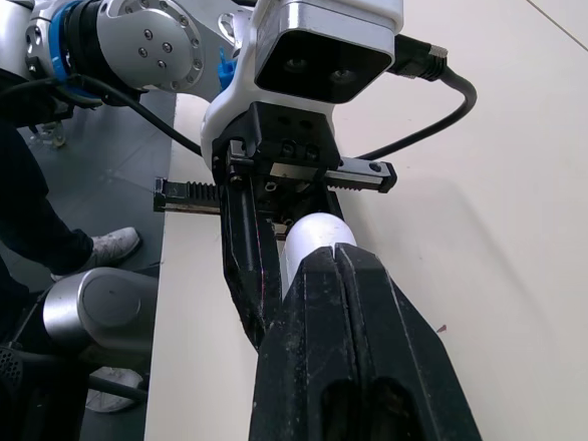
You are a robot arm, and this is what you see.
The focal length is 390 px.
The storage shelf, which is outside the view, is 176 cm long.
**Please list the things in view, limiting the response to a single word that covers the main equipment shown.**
Robots

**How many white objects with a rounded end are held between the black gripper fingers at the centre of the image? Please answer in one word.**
One

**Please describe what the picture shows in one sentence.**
The picture shows robotic grippers with black fingers meeting around a white, round-ended object above a pale surface, with a person's legs and shoes partly visible at the left.

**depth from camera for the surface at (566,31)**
approximately 15.1 in

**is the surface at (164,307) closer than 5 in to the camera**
no

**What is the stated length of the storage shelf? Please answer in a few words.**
176 cm

